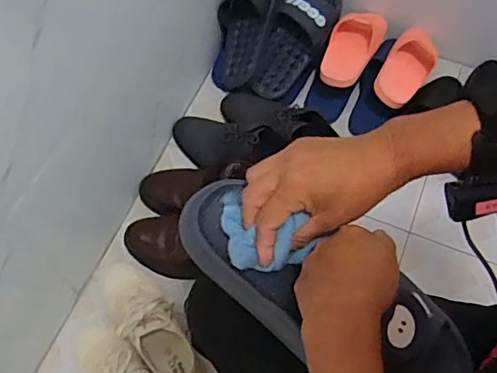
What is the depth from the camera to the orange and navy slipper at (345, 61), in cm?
106.8
